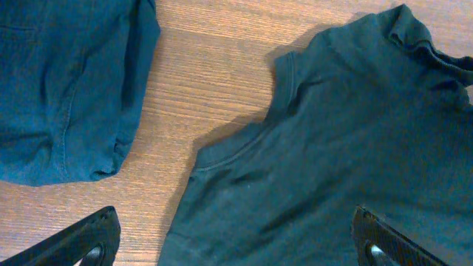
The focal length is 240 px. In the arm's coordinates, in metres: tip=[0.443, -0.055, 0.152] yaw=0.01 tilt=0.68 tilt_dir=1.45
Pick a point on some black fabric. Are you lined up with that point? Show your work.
Black fabric: pixel (362, 140)
Going straight down, the gripper lands at: (220, 198)
Offset right in the picture: about 0.164 m
Offset up in the picture: about 0.066 m
Picture right, in the arm's axes = (cos(yaw), sin(yaw)) = (cos(0.01), sin(0.01)) = (1.000, 0.010)
Picture up, in the arm's axes = (-sin(yaw), cos(yaw)) = (-0.010, 1.000)
Move = offset right * picture right + offset up * picture up = 0.164 * (1.000, 0.010) + 0.066 * (-0.010, 1.000) = (0.163, 0.068) m
Goal = tip + move = (0.443, -0.055) + (0.163, 0.068) = (0.606, 0.013) m
Distance to move = sqrt(0.163^2 + 0.068^2) = 0.177 m
Lined up (within 0.02 m)? 0.177 >= 0.02, so no
